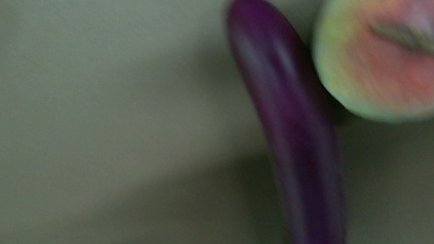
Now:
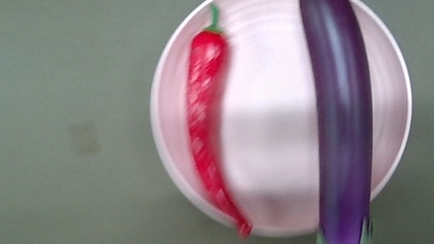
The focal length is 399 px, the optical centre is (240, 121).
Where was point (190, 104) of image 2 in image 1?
out of view
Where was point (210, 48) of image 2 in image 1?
out of view
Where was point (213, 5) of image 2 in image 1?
out of view
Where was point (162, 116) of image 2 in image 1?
out of view
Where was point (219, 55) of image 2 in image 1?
out of view
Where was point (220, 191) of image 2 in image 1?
out of view
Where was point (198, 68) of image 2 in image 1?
out of view
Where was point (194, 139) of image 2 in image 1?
out of view
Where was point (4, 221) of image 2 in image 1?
out of view
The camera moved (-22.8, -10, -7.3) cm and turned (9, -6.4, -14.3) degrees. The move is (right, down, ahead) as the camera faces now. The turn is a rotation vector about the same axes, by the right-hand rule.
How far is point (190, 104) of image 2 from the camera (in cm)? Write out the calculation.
Match in image 1: out of view, so can't triangulate
Estimated depth ≈ 30.1 cm
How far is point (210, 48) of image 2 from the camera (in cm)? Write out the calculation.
Match in image 1: out of view, so can't triangulate
Estimated depth ≈ 29.6 cm
